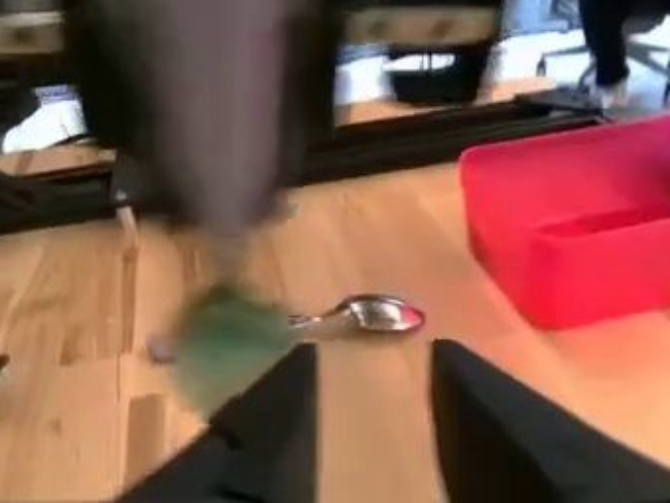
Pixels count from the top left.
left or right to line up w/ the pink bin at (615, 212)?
right

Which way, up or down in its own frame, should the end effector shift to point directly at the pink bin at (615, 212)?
down

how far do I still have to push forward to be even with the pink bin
roughly 36.2 centimetres

